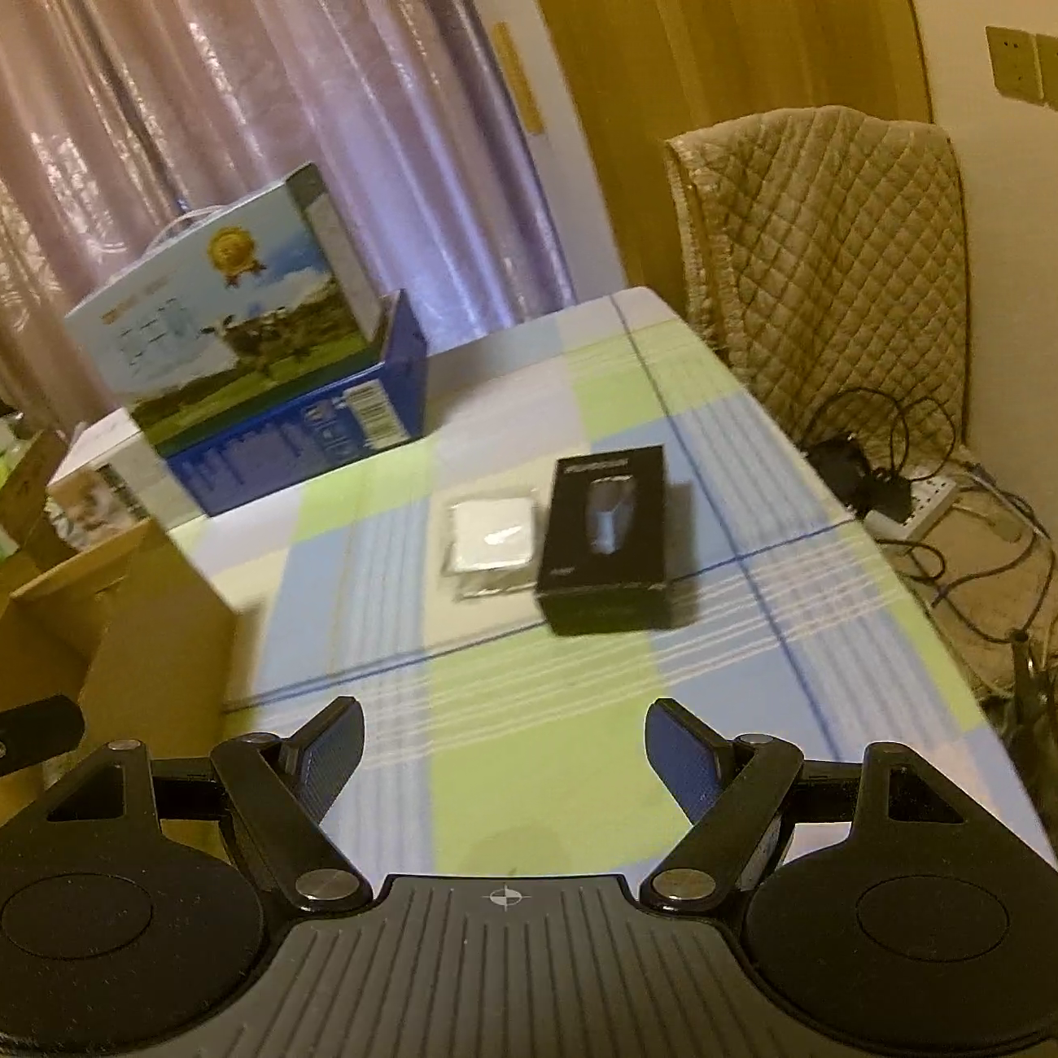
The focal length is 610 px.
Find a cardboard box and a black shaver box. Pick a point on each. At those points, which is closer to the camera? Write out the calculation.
Cardboard box: pixel (260, 306), depth ≈ 50.0 cm
Black shaver box: pixel (603, 578), depth ≈ 36.2 cm
Depths: 36.2 < 50.0
Answer: black shaver box
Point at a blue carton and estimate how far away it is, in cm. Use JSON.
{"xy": [368, 413], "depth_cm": 59.0}
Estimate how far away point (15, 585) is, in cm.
105.7
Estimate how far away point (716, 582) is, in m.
0.38
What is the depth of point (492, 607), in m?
0.44
